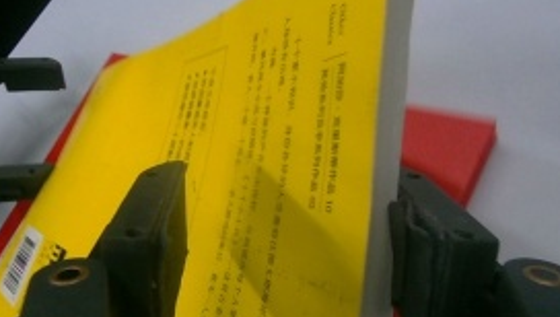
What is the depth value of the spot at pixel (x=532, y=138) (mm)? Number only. 154
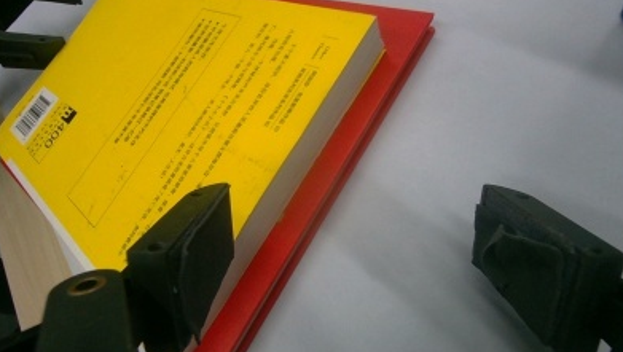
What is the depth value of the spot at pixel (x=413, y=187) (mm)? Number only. 129
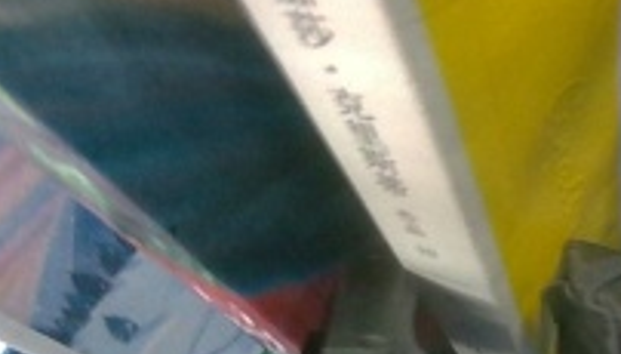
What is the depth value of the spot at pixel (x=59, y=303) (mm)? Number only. 155
